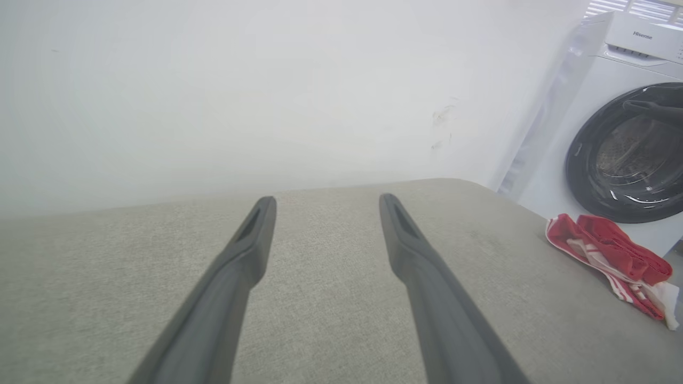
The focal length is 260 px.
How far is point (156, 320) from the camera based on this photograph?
7.59 inches

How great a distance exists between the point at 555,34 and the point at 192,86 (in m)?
1.114

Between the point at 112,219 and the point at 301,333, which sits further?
the point at 112,219

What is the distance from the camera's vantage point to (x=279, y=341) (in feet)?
0.651

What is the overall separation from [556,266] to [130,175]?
713 millimetres

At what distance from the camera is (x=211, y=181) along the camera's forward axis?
0.541 m

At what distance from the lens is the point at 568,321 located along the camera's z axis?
276 millimetres

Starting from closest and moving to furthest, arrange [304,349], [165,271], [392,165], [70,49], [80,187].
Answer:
[304,349] → [165,271] → [70,49] → [80,187] → [392,165]

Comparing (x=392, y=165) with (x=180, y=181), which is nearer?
(x=180, y=181)

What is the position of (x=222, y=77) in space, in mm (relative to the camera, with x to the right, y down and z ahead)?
(-213, -189, 464)

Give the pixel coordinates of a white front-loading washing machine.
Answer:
(629, 122)

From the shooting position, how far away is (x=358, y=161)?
27.83 inches

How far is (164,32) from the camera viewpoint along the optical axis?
39.7cm

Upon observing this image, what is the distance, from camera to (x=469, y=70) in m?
0.742

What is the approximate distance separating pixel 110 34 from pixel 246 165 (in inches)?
11.71

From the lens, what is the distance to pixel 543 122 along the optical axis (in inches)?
39.83

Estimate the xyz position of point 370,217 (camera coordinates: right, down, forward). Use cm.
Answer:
(4.2, 5.0, 38.5)

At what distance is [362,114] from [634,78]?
0.967m
